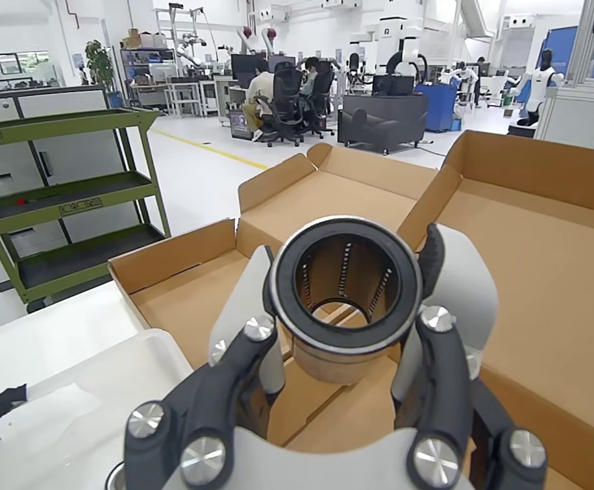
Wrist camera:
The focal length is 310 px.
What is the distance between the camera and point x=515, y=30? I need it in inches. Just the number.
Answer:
175.3
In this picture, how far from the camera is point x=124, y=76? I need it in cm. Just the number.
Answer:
500.9
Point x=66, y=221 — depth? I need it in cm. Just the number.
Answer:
156.9
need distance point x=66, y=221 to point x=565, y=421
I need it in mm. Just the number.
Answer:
1905
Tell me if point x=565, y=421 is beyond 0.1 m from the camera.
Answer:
Yes
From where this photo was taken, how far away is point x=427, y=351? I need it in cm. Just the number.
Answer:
7.7
